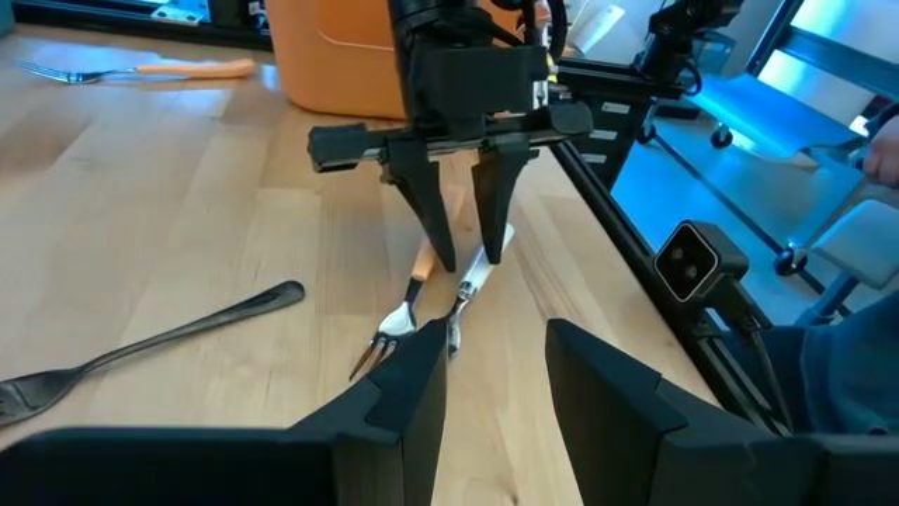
How far into the scene is the dark fork at [35, 391], counting from the camera? Report lengths in m. -> ~0.200 metres
Gripper needs to face the dark fork at [35, 391]. What's the shift across and up/down? Report lengths in m. -> 0.196 metres to the left, 0.069 metres down
